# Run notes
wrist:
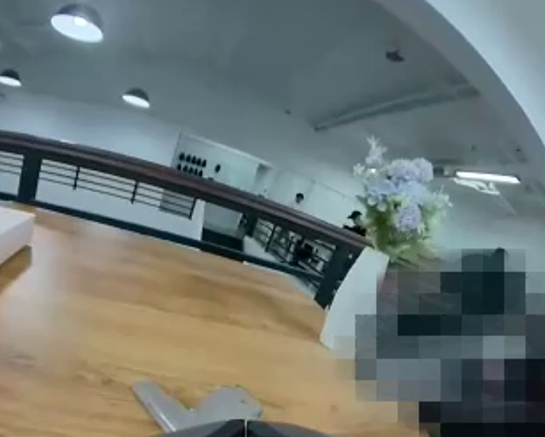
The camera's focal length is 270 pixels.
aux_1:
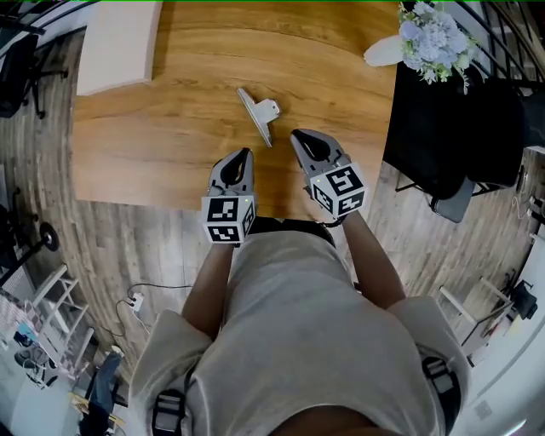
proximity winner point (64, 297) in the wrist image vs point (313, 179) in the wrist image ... Point (64, 297) in the wrist image.
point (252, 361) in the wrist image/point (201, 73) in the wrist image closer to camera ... Point (252, 361) in the wrist image.
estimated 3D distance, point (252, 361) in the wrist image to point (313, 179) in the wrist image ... 705.2 centimetres.
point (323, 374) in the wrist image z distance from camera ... 37.3 centimetres.
